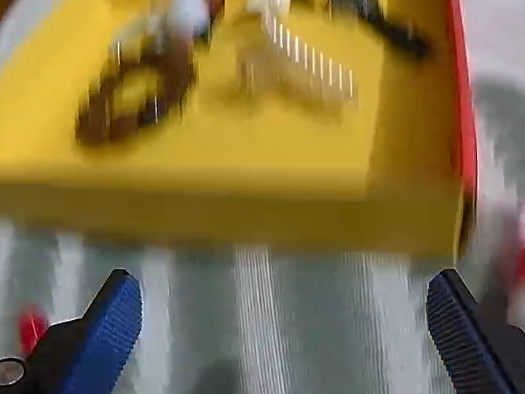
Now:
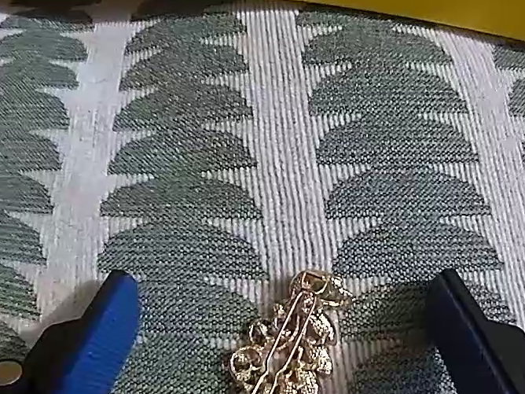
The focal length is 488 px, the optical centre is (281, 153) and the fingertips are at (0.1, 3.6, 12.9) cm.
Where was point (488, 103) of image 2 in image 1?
[398, 324]
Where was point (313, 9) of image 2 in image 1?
[282, 253]
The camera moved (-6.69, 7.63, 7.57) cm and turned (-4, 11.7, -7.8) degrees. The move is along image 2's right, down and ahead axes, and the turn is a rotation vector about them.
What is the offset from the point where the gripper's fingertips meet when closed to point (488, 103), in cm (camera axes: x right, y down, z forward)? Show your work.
Match in image 1: (398, 324)
Lens distortion: noticeable, but triangulation still works here
With the camera's turn undone = (398, 324) rotated by (4, -11.7, 7.8) degrees = (274, 290)
Shift in x = 274 - 488 = -214 px
Pixels from centre = 274 - 281 = -7 px
Depth = (focal length × move right - pixels from centre × move ahead) / shift = (488 × (-6.69) - (-7) × 7.57) / (-214) = (-3264.72 - (-52.99)) / (-214) = -3211.73 / (-214) = 15.0 cm
Right of the camera ≈ 6.8 cm
Down from the camera ≈ -1.6 cm
Offset = (right, down, depth) - fingertips = (6.8, -1.6, 15.0) - (0.1, 3.6, 12.9) = (6.7, -5.2, 2.1) cm
Between the fingers? no
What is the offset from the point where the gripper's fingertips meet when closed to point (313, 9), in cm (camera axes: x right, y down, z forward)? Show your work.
Match in image 1: (282, 253)
Lens distortion: small
With the camera's turn undone = (282, 253) rotated by (4, -11.7, 7.8) degrees = (170, 212)
Shift in y = 212 - 9 = 203 px
Pixels from centre = 212 - 153 = 59 px
Depth = (focal length × move down - pixels from centre × move ahead) / shift = (488 × 7.63 - 59 × 7.57) / 203 = (3723.44 - 446.63) / 203 = 3276.81 / 203 = 16.1 cm
Right of the camera ≈ 1.1 cm
Down from the camera ≈ -4.9 cm
Offset = (right, down, depth) - fingertips = (1.1, -4.9, 16.1) - (0.1, 3.6, 12.9) = (1.0, -8.5, 3.2) cm
Between the fingers? no
